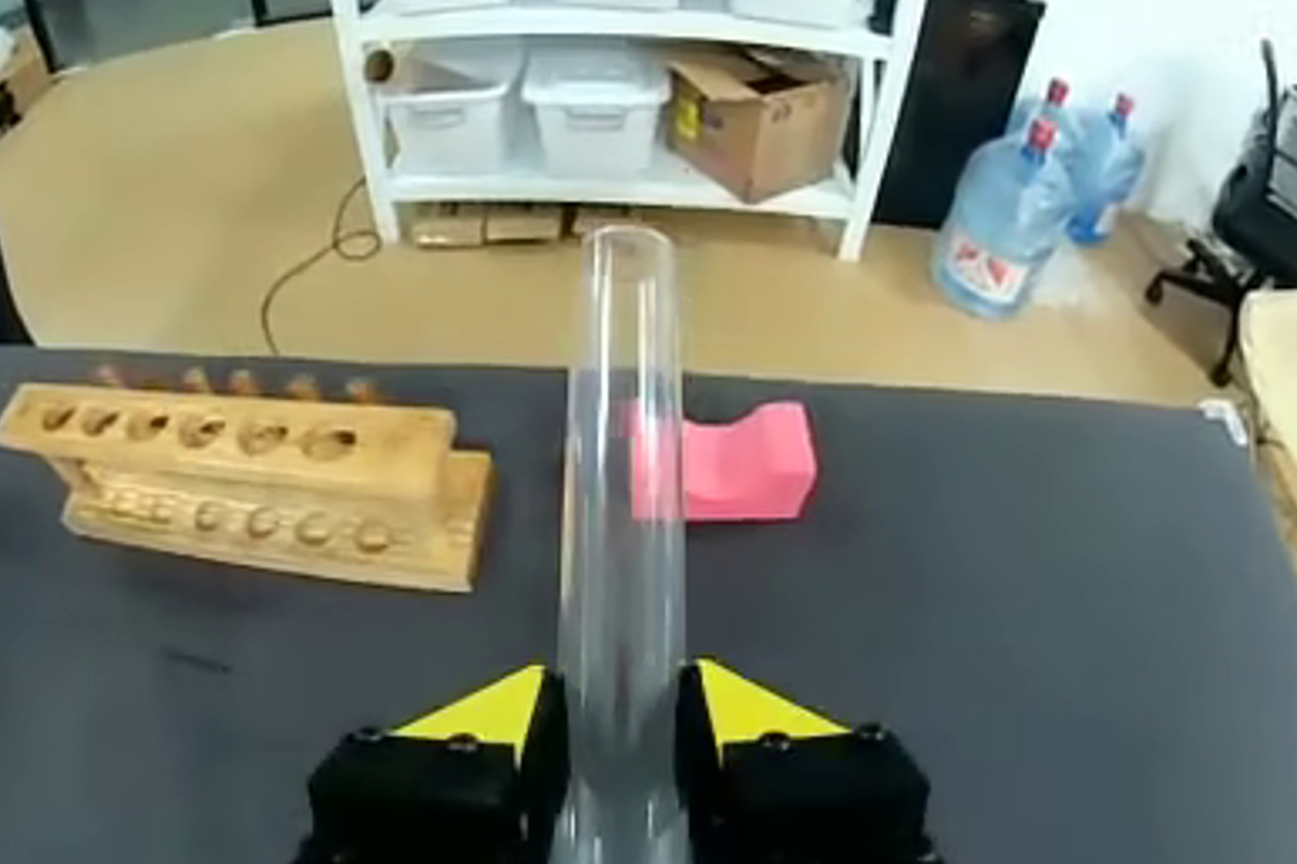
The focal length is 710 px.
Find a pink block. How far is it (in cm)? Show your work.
Position in the image: (730, 462)
Endpoints: (750, 411), (750, 522)
Size in the image = 522 - 411 = 111 px
Physical size ≈ 5.1 cm
Depth = focal length · physical size / size in the image = 710 · 5.1 / 111 = 32.6 cm
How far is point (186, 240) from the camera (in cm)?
167.3
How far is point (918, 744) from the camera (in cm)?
26.5
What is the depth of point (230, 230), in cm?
169.8
